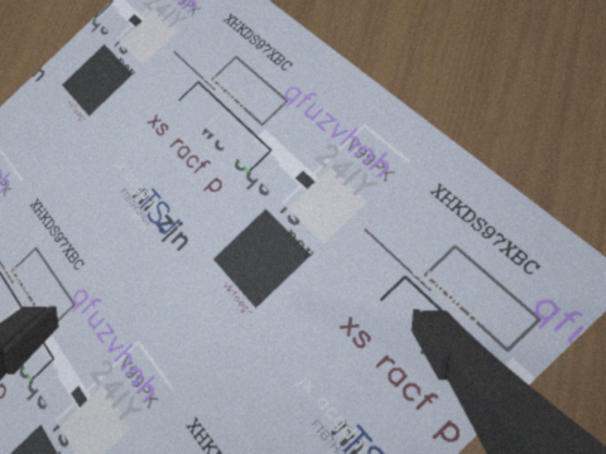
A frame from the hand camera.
point-to-point distance the spot at (381, 59)–the spot at (376, 409) (millimeters): 114
viewer distance to the spot at (410, 264) (millimeters): 144
depth reading for the spot at (602, 284) (millimeters): 133
the spot at (148, 436) z-depth (millimeters): 143
shallower of the spot at (436, 34) and the spot at (8, 81): spot at (436, 34)
the spot at (376, 409)-the spot at (381, 59) closer to camera: spot at (376, 409)
